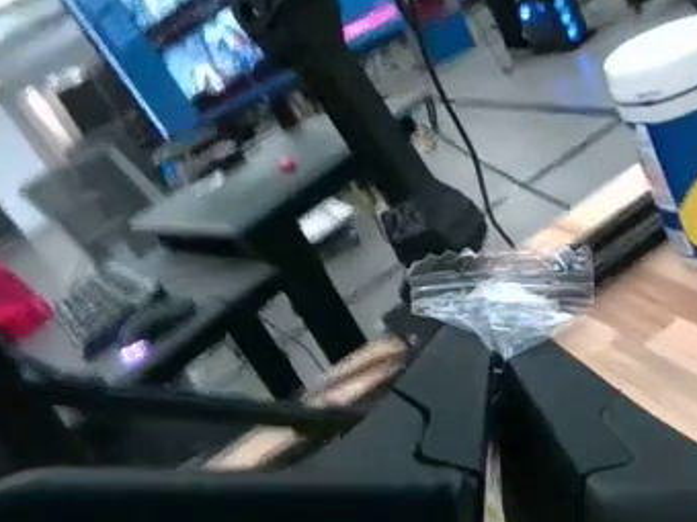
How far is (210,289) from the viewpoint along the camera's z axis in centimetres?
107.8

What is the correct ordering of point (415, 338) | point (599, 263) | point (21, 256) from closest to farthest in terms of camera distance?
point (599, 263), point (415, 338), point (21, 256)

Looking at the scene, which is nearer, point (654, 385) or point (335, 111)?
point (654, 385)

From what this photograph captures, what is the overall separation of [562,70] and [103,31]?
3926 mm

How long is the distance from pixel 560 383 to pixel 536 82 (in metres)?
4.992

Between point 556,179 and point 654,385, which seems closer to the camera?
point 654,385

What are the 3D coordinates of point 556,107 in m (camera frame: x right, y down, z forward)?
(1.315, -0.972, 4.030)

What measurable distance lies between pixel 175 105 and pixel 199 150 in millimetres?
110

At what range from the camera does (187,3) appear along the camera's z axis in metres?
1.183

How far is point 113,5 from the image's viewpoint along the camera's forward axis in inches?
50.71

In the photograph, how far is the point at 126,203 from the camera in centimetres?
268.6

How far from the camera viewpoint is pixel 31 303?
1.619 metres

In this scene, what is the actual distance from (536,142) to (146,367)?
3176mm

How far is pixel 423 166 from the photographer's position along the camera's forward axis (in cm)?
59.9

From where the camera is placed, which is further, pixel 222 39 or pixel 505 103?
pixel 505 103

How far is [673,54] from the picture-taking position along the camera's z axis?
516 mm

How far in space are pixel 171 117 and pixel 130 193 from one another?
132.7 cm

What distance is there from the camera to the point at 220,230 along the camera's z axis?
108.7 cm

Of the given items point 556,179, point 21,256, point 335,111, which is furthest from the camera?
point 21,256

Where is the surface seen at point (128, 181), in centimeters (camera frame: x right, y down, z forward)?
(-82.9, -31.0, 261.9)

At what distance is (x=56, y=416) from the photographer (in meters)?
0.558

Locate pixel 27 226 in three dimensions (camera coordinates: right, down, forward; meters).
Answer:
(-2.341, -0.269, 5.159)

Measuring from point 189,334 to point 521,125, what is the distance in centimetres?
348.4
